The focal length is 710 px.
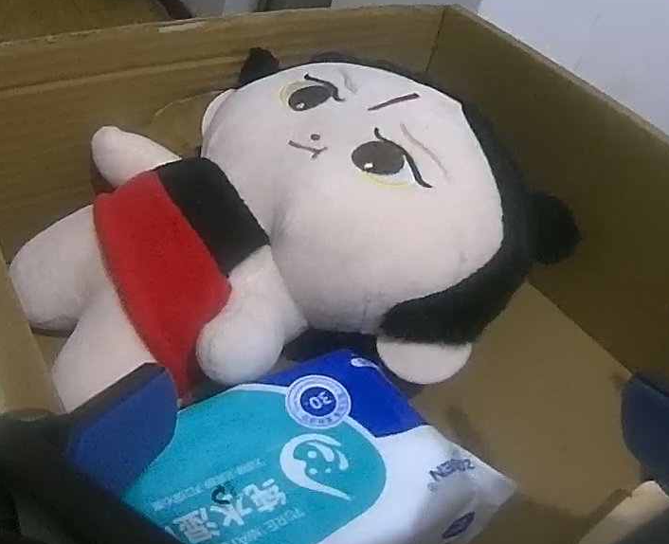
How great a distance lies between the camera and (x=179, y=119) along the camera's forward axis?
332mm

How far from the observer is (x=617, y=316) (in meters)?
0.351

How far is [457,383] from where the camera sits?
12.98 inches

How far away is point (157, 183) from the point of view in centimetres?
28.0

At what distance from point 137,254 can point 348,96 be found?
0.360 ft

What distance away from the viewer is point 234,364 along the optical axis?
0.798 feet

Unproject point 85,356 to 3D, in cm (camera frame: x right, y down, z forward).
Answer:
(-9.3, 3.2, 25.1)

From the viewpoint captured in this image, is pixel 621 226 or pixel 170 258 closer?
pixel 170 258

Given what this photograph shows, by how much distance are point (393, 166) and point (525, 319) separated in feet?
0.477

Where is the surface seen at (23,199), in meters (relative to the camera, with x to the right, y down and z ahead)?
(-0.149, -0.032, 0.313)

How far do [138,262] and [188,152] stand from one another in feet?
0.292

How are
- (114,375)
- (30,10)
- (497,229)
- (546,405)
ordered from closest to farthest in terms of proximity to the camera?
1. (114,375)
2. (497,229)
3. (546,405)
4. (30,10)

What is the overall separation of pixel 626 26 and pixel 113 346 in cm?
85.4

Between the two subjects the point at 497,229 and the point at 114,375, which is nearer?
the point at 114,375

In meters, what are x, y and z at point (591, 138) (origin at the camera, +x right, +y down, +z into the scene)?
(0.129, -0.066, 0.334)

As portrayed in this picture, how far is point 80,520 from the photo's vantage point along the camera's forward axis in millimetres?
78

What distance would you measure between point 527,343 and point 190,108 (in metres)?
0.208

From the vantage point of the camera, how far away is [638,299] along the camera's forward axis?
1.104 ft

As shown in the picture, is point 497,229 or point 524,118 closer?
point 497,229

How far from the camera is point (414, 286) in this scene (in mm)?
268

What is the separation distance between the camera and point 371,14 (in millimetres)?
367

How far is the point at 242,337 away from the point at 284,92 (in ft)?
0.369

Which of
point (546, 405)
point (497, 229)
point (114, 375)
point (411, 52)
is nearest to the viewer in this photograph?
point (114, 375)
